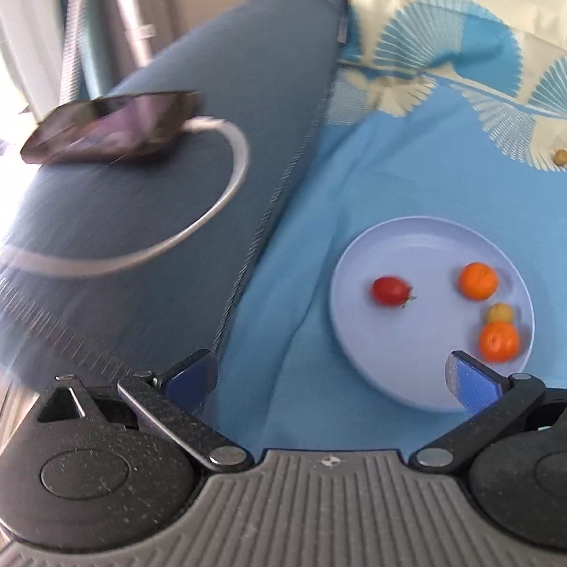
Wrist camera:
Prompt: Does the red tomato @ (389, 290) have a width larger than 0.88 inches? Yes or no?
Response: yes

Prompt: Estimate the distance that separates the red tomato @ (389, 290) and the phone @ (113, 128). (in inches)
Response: 9.8

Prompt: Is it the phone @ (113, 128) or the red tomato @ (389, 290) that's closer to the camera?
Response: phone

